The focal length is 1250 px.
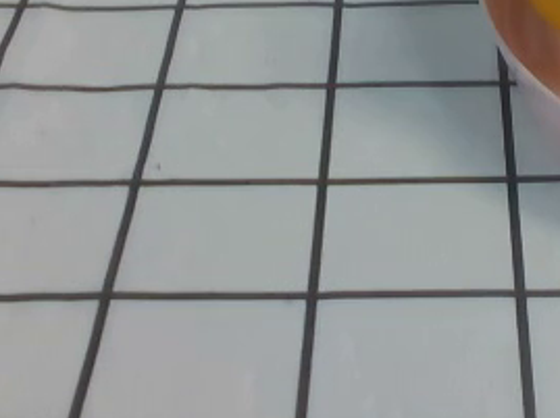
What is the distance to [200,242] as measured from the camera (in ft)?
1.02

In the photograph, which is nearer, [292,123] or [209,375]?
[209,375]

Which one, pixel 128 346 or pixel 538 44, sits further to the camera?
pixel 538 44

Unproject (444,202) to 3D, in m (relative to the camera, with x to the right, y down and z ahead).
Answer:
(0.041, -0.002, 0.310)

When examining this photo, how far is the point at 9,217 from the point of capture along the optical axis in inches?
12.78

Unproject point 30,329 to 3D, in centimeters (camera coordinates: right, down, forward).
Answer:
(-5.7, 2.8, 29.5)

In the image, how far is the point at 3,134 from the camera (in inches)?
13.72

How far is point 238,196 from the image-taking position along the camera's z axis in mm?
320

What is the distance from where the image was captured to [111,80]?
0.36 m

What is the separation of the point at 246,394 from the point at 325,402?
0.058ft

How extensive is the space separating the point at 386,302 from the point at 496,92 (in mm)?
82

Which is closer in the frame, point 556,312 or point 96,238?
point 556,312

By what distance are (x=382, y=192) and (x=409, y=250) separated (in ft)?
0.07

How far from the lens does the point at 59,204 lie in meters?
0.33

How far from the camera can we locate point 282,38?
0.37 meters

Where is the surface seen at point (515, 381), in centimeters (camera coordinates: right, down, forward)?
(5.0, 3.7, 26.7)

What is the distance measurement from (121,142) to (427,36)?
3.67 inches

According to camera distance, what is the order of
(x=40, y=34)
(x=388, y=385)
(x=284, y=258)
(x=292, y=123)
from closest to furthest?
(x=388, y=385) → (x=284, y=258) → (x=292, y=123) → (x=40, y=34)

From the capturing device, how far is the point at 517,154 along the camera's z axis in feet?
1.05

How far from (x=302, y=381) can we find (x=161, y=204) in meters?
0.07

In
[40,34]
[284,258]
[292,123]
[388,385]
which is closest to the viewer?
[388,385]

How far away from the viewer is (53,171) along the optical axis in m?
0.34

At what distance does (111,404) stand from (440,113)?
0.12m
